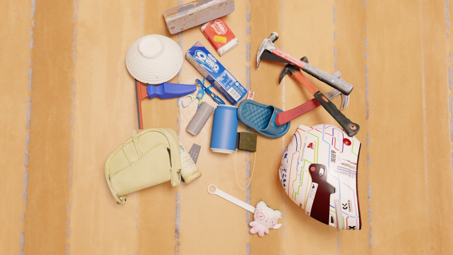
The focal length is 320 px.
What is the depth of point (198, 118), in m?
1.00
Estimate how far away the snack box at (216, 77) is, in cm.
103.4
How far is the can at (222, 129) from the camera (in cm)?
101.9
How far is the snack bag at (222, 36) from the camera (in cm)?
106.0
